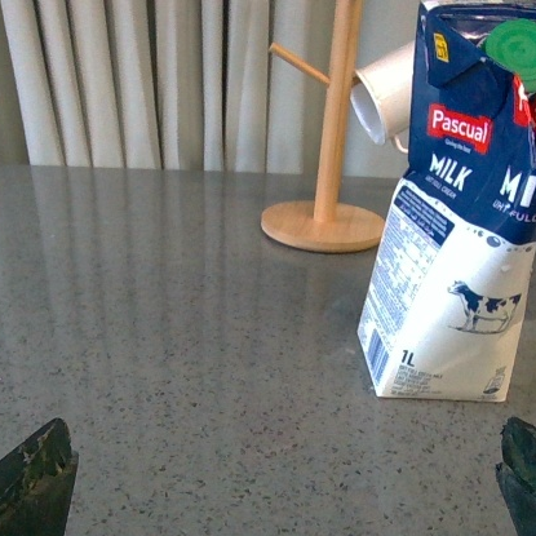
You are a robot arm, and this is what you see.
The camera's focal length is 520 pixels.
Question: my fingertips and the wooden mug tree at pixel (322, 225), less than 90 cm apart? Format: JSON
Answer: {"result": true}

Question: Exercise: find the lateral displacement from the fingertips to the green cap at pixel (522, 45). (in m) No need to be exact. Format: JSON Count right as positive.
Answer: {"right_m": 0.11}

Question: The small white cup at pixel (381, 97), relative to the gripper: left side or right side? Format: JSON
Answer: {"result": "right"}

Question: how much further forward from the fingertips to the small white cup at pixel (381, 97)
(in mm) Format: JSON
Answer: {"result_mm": 393}

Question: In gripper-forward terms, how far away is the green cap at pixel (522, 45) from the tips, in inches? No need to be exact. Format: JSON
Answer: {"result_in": 7}

